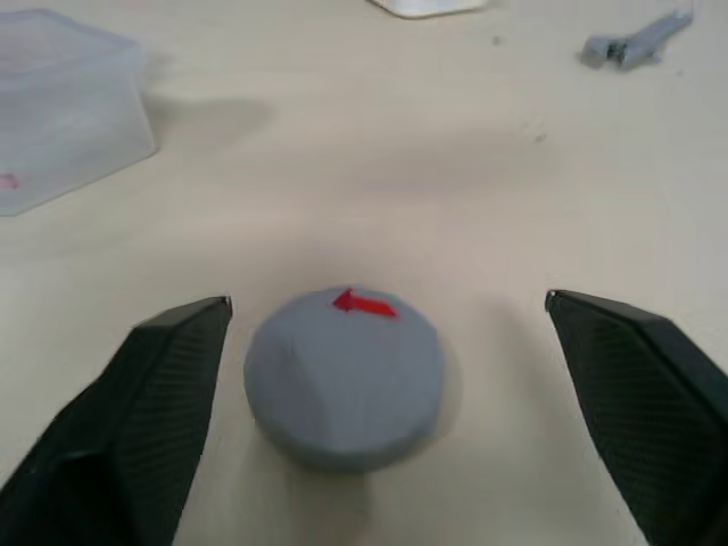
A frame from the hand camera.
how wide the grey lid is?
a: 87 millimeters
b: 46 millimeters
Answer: b
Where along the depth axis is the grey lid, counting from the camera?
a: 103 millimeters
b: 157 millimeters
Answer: a
